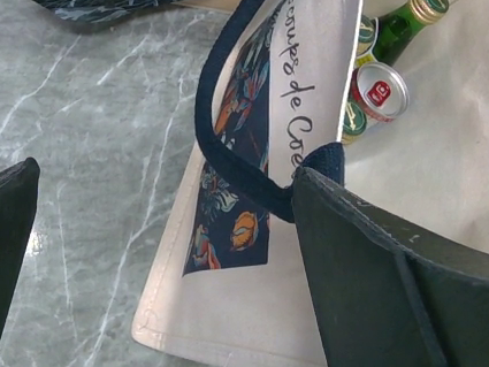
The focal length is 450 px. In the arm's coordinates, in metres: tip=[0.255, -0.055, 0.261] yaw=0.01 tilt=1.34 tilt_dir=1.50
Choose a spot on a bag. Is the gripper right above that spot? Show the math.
Bag: at (461, 167)
Spot straight below the gripper: (73, 269)
Gap right in the image ≈ 0.254 m
Gap up in the image ≈ 0.065 m
Image right, in the arm's axes = (cos(yaw), sin(yaw)) = (cos(0.01), sin(0.01)) = (1.000, 0.010)
Image up, in the arm's axes = (-sin(yaw), cos(yaw)) = (-0.010, 1.000)
Move = gap right · image right + gap up · image up = 0.254 · (1.000, 0.010) + 0.065 · (-0.010, 1.000) = (0.253, 0.068) m
New position = tip + move = (0.255, -0.055) + (0.253, 0.068) = (0.508, 0.013) m
Distance to move = √(0.253² + 0.068²) = 0.262 m
Lined up (within 0.02 m)? 0.262 ≥ 0.02, so no
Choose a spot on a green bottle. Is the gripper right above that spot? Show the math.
Green bottle: at (426, 8)
Spot straight below the gripper: (73, 269)
Gap right in the image ≈ 0.224 m
Gap up in the image ≈ 0.182 m
Image right, in the arm's axes = (cos(yaw), sin(yaw)) = (cos(0.01), sin(0.01)) = (1.000, 0.010)
Image up, in the arm's axes = (-sin(yaw), cos(yaw)) = (-0.010, 1.000)
Move = gap right · image right + gap up · image up = 0.224 · (1.000, 0.010) + 0.182 · (-0.010, 1.000) = (0.222, 0.184) m
New position = tip + move = (0.255, -0.055) + (0.222, 0.184) = (0.477, 0.129) m
Distance to move = √(0.222² + 0.184²) = 0.288 m
Lined up (within 0.02 m)? 0.288 ≥ 0.02, so no
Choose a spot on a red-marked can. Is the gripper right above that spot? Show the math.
Red-marked can: at (380, 90)
Spot straight below the gripper: (73, 269)
Gap right in the image ≈ 0.213 m
Gap up in the image ≈ 0.134 m
Image right, in the arm's axes = (cos(yaw), sin(yaw)) = (cos(0.01), sin(0.01)) = (1.000, 0.010)
Image up, in the arm's axes = (-sin(yaw), cos(yaw)) = (-0.010, 1.000)
Move = gap right · image right + gap up · image up = 0.213 · (1.000, 0.010) + 0.134 · (-0.010, 1.000) = (0.212, 0.136) m
New position = tip + move = (0.255, -0.055) + (0.212, 0.136) = (0.467, 0.081) m
Distance to move = √(0.212² + 0.136²) = 0.252 m
Lined up (within 0.02 m)? 0.252 ≥ 0.02, so no
